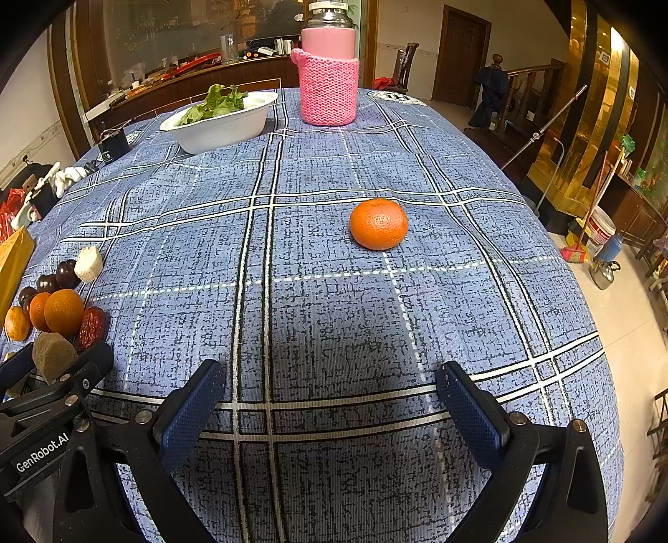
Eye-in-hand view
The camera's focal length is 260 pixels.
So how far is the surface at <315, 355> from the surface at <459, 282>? 9.6 cm
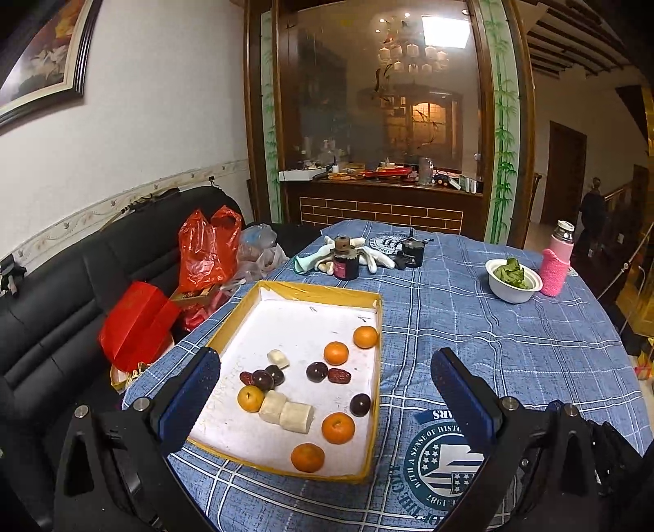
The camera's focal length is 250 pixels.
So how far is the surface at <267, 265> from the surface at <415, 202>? 82.7 cm
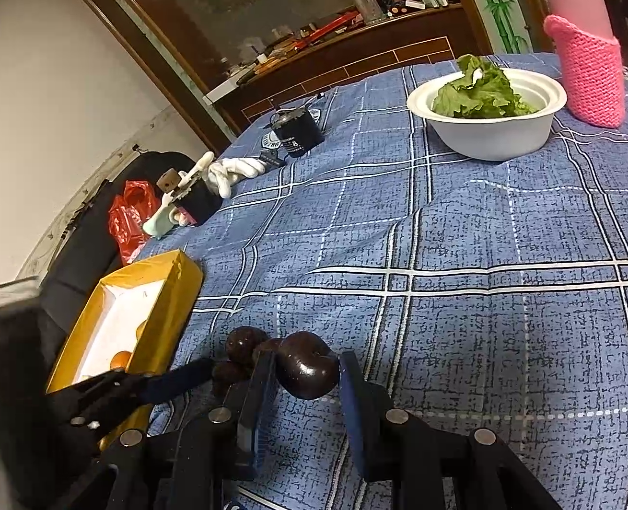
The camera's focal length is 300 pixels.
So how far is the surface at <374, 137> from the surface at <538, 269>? 24.2 cm
